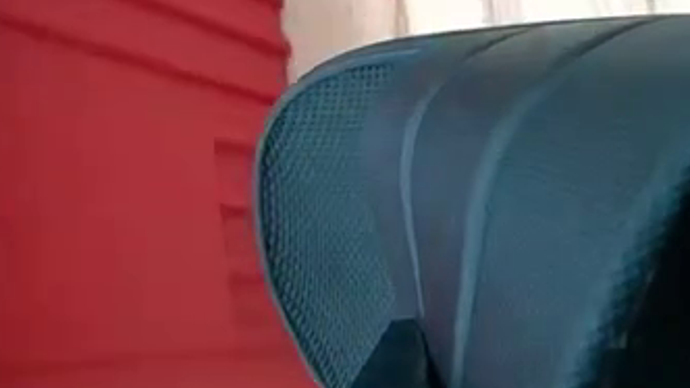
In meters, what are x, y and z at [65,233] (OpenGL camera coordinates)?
(-0.099, -0.014, -0.246)

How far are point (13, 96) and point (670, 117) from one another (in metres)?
0.232

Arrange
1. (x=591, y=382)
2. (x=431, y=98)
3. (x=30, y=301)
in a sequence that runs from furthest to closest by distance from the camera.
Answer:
(x=30, y=301) → (x=431, y=98) → (x=591, y=382)

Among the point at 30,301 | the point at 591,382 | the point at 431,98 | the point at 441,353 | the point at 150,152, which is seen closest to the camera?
the point at 591,382

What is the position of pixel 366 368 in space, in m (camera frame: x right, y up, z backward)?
(0.003, -0.023, -0.086)

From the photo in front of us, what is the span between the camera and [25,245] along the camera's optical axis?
233mm

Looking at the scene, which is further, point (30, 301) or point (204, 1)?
point (204, 1)

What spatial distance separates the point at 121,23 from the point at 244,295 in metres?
0.128

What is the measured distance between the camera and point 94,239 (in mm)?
255

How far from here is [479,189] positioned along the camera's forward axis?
0.084 meters

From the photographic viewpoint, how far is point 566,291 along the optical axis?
0.201ft

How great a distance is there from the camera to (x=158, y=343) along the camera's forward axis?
0.273 meters

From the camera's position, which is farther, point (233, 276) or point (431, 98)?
point (233, 276)

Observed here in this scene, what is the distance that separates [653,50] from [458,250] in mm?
33

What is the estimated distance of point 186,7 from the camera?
0.320m

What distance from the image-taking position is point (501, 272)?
2.87 inches

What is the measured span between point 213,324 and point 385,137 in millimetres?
193

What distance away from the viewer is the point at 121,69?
0.282m

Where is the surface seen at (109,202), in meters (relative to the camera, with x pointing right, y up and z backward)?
(-0.090, -0.004, -0.263)

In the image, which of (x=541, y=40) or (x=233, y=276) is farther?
(x=233, y=276)

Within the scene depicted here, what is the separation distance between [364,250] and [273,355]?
0.194 meters

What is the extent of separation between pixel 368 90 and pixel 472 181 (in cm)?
6.1

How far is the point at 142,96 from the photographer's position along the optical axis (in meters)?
0.287
